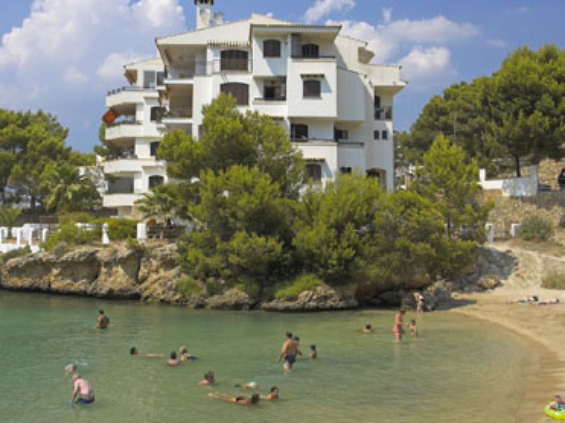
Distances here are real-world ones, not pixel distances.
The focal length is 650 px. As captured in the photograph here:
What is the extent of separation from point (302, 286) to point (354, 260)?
9.47 feet

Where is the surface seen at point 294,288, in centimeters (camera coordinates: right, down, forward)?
(54, 377, 3251)

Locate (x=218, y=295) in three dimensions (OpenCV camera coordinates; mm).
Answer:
(-3319, 4277, 33263)

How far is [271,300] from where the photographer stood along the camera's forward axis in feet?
108

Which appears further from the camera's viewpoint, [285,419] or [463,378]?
[463,378]

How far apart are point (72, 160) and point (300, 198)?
2752cm

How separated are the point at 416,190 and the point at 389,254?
15.7ft

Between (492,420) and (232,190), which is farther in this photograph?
(232,190)

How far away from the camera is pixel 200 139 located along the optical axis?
34335mm

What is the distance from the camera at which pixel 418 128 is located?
204 feet

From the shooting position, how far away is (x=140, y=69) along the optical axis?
4893 centimetres

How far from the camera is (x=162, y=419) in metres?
15.7

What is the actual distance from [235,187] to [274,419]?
678 inches

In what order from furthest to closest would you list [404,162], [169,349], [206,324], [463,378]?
[404,162]
[206,324]
[169,349]
[463,378]

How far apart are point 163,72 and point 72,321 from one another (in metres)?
23.5

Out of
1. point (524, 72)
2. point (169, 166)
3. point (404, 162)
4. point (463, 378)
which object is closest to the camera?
point (463, 378)

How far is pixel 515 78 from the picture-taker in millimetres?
41269

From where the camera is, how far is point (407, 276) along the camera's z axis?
34.8 metres

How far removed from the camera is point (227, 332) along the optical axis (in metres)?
27.2

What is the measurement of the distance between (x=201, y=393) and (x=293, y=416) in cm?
318

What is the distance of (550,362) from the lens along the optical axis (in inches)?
837

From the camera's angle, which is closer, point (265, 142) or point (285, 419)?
point (285, 419)

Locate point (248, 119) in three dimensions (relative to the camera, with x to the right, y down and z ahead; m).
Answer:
(-1.83, -4.95, 34.38)
